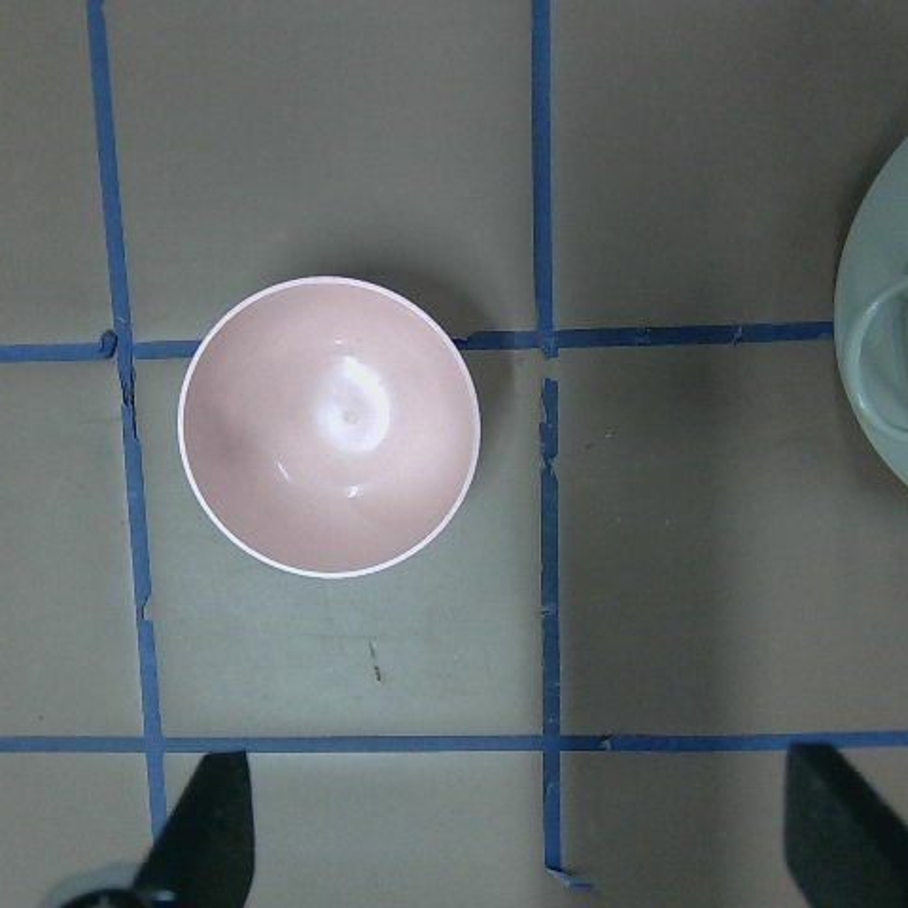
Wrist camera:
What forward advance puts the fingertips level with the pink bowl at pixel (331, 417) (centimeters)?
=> 33.3 centimeters
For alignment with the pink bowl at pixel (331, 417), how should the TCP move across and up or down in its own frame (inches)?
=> Left: 3.0 inches / up: 1.8 inches
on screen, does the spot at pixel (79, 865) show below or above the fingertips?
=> Below
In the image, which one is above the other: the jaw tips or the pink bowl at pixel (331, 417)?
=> The pink bowl at pixel (331, 417)
